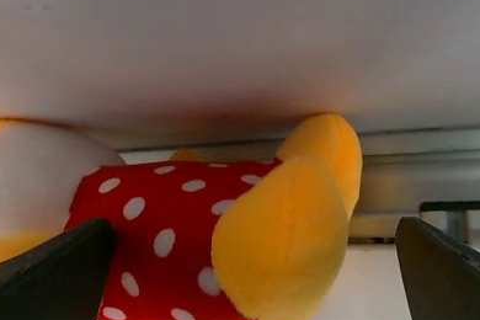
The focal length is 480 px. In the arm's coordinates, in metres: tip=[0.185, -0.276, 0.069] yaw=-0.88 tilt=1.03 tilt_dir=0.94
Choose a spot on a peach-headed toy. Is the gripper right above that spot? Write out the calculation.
Peach-headed toy: at (232, 249)
Where the gripper would land: (253, 227)
Offset right in the picture ≈ 0.002 m
Offset up in the picture ≈ -0.005 m
Picture right, in the arm's axes = (cos(yaw), sin(yaw)) = (cos(-0.88), sin(-0.88)) = (0.637, -0.771)
Picture up, in the arm's axes = (-sin(yaw), cos(yaw)) = (0.771, 0.637)
Move = offset right * picture right + offset up * picture up = 0.002 * (0.637, -0.771) + (-0.005) * (0.771, 0.637) = (-0.003, -0.005) m
Goal = tip + move = (0.185, -0.276) + (-0.003, -0.005) = (0.182, -0.281) m
Distance to move = sqrt((-0.003)^2 + (-0.005)^2) = 0.006 m
Lined up (within 0.02 m)? 0.006 < 0.02, so yes
